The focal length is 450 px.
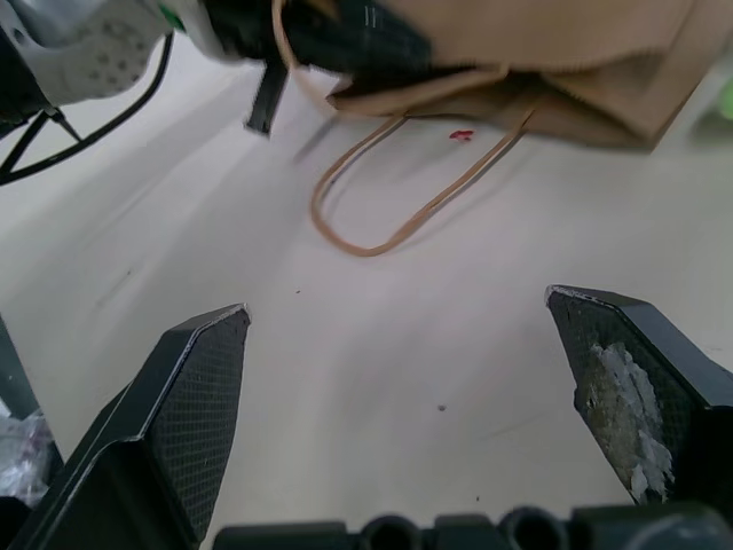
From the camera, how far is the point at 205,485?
2.88 inches

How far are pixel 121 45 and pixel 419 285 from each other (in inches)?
8.34

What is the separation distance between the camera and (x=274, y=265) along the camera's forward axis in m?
0.218

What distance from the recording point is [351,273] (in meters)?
0.193

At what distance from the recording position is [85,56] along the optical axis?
0.241m

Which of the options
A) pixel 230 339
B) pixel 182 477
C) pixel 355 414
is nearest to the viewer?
pixel 182 477

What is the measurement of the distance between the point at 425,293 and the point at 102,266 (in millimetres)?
220

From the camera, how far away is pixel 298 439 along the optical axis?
156 millimetres

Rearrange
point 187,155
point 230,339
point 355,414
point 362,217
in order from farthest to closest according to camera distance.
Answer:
point 187,155
point 362,217
point 355,414
point 230,339

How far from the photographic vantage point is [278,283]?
209 millimetres

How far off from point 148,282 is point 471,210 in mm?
181

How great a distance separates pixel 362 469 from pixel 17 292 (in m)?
0.288

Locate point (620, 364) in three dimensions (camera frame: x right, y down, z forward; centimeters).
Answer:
(4.3, 1.5, 7.5)

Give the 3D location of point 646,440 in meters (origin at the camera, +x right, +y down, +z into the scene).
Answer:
(0.044, 0.025, 0.069)

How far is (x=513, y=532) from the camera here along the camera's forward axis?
0.185 feet

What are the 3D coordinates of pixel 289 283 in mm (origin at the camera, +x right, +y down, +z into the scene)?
(-32, 3, 206)

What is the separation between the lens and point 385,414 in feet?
0.488

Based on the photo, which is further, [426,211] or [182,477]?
[426,211]

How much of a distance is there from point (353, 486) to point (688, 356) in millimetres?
104

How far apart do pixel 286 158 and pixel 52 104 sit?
132mm

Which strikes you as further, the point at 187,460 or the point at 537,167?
the point at 537,167

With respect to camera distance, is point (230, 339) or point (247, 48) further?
point (247, 48)

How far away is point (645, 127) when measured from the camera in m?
0.167
